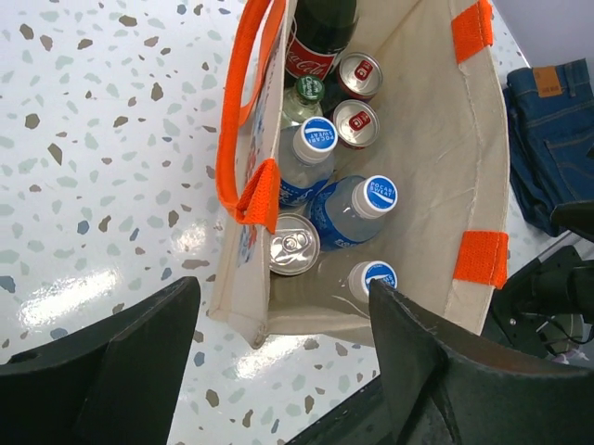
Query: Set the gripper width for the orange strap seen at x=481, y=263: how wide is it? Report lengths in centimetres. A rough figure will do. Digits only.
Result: 3
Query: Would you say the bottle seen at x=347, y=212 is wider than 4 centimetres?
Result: yep
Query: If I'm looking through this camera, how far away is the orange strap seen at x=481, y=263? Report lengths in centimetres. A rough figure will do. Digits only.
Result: 25
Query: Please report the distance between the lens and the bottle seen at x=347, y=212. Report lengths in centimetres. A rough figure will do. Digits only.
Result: 30
